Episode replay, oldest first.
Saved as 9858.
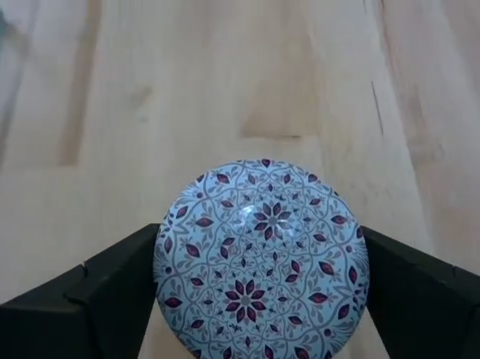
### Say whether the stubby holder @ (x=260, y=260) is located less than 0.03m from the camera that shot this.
No

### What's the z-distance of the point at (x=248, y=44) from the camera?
Approx. 0.216m

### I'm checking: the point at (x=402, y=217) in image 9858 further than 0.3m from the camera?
No

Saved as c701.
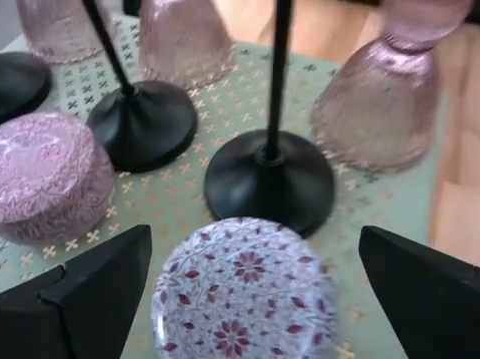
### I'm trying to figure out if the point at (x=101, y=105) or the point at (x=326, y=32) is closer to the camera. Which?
The point at (x=101, y=105)

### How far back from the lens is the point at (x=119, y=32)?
Approx. 0.253m

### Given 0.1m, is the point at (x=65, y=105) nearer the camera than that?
No

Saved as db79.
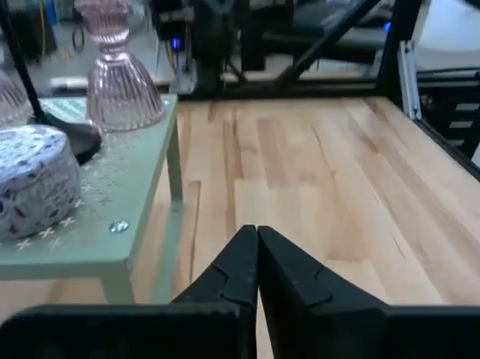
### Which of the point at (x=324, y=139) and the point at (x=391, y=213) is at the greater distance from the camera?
The point at (x=324, y=139)

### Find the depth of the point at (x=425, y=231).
Approx. 0.397m

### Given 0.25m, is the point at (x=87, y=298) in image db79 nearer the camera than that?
No

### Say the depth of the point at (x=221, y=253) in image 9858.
Approx. 0.083m

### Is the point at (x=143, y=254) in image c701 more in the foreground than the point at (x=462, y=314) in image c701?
No

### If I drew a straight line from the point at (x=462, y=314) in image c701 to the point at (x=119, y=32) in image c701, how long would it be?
Approx. 0.275m

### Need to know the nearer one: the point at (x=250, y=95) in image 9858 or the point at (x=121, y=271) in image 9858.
The point at (x=121, y=271) in image 9858

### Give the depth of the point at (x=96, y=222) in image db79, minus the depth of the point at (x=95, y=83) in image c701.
-0.035m

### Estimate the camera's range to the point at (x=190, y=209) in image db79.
Approx. 0.422m

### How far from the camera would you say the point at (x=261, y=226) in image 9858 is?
Approx. 0.086m

